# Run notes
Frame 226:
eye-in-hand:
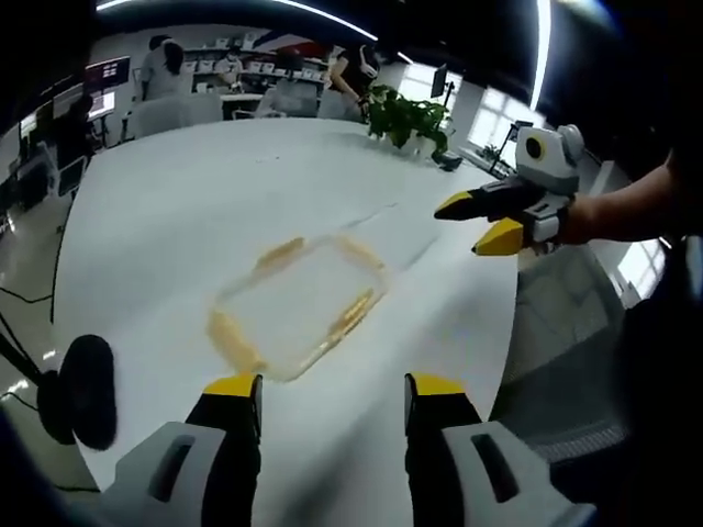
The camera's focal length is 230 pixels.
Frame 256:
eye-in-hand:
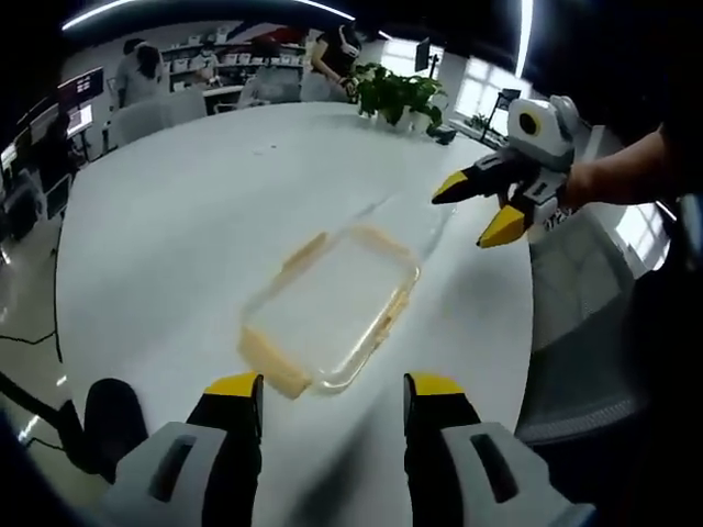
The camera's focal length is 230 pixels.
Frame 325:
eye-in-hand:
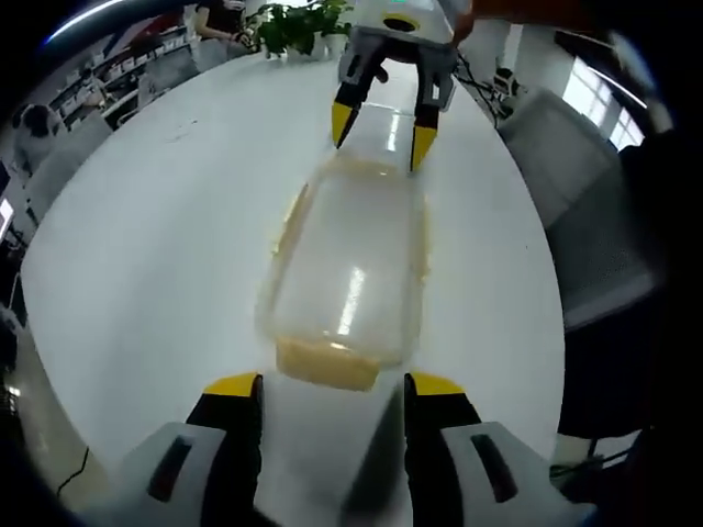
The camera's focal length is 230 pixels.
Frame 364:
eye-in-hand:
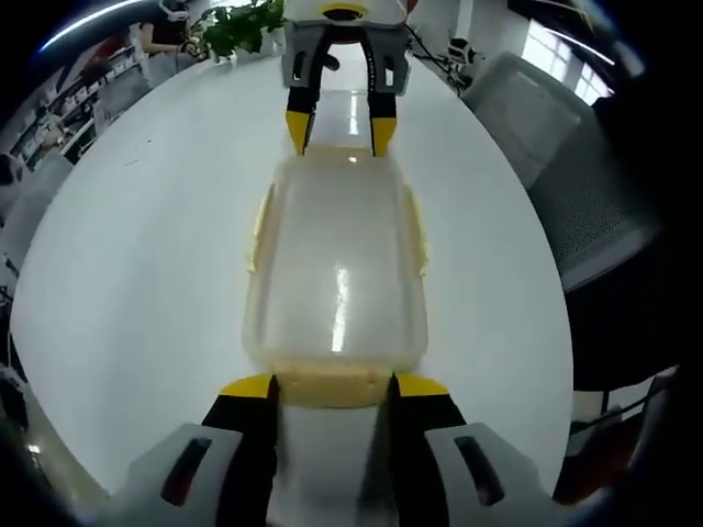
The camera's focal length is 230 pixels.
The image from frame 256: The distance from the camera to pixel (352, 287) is 9 inches.
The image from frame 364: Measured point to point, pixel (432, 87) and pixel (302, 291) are 18 inches apart.
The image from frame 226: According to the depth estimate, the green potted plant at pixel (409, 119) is 28 inches from the camera.
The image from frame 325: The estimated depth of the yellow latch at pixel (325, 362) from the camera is 5 inches.
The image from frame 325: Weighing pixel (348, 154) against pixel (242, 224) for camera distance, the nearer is pixel (242, 224).
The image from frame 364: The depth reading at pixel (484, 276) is 6 inches.
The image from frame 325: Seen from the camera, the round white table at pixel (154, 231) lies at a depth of 8 inches.
